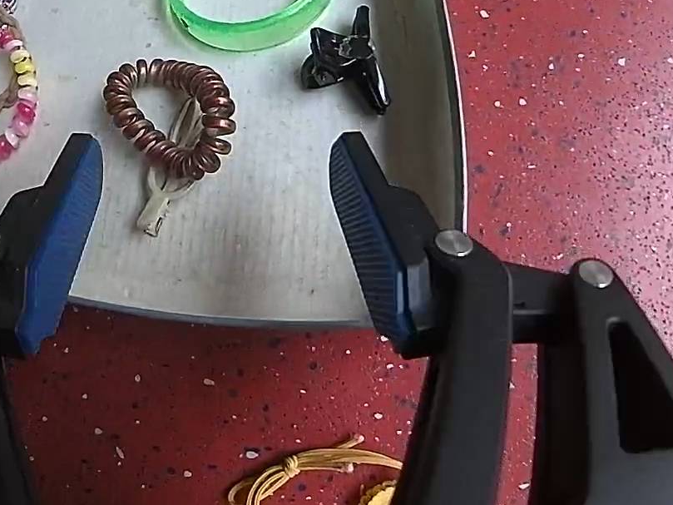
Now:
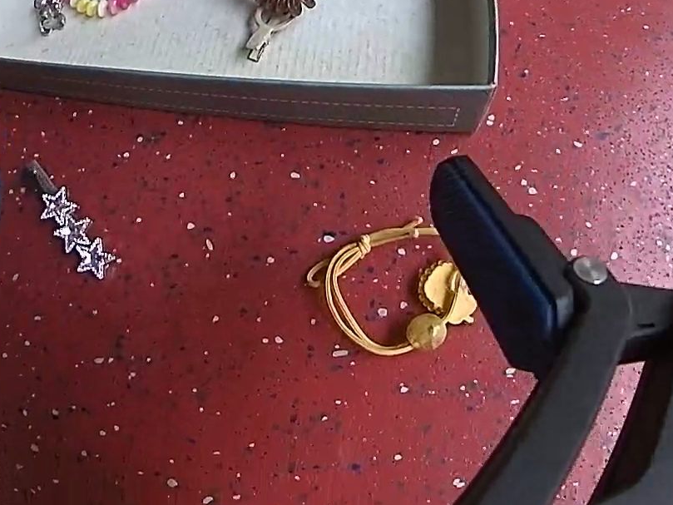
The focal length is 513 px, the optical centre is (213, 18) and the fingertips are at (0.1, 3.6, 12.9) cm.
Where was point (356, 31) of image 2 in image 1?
[280, 187]
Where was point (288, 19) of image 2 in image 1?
[187, 184]
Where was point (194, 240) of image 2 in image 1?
[102, 446]
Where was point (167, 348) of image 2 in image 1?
out of view
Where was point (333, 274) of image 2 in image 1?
[255, 500]
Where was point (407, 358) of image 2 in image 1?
out of view
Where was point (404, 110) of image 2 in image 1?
[343, 302]
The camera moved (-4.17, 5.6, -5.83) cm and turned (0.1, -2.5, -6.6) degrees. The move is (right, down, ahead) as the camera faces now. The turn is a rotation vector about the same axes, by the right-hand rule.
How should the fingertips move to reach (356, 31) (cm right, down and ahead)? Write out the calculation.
In image 1: (280, 187)
Lens distortion: small
Without the rotation = (280, 187) rotated by (-0.1, 2.5, 6.6) degrees = (283, 197)
Shift in y = 197 - 31 = 166 px
Pixels from centre = 197 - 18 = 179 px
Depth = (focal length · move down - pixels from centre · move ahead) / shift = (513 · 5.6 - 179 · (-5.83)) / 166 = (2872.8 - (-1043.57)) / 166 = 3916.37 / 166 = 23.6 cm
Right of the camera ≈ 6.8 cm
Down from the camera ≈ 0.6 cm
Offset = (right, down, depth) - fingertips = (6.8, 0.6, 23.6) - (0.1, 3.6, 12.9) = (6.7, -3.0, 10.7) cm
If I closed now, would that point be between the fingertips? no
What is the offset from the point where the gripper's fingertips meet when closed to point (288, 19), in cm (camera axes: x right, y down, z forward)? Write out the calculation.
In image 1: (187, 184)
Lens distortion: small
Without the rotation = (187, 184) rotated by (-0.1, 2.5, 6.6) degrees = (190, 182)
Shift in y = 182 - 19 = 163 px
Pixels from centre = 182 - 18 = 164 px
Depth = (focal length · move down - pixels from centre · move ahead) / shift = (513 · 5.6 - 164 · (-5.83)) / 163 = (2872.8 - (-956.12)) / 163 = 3828.92 / 163 = 23.5 cm
Right of the camera = (x - centre x) · depth / focal length = (288 - 213) · 23.5 / 513 = 3.4 cm
Down from the camera = (y - centre y) · depth / focal length = (19 - 18) · 23.5 / 513 = 0.0 cm
Offset = (right, down, depth) - fingertips = (3.4, 0.0, 23.5) - (0.1, 3.6, 12.9) = (3.3, -3.6, 10.6) cm
If I closed now, would that point be between the fingertips? no
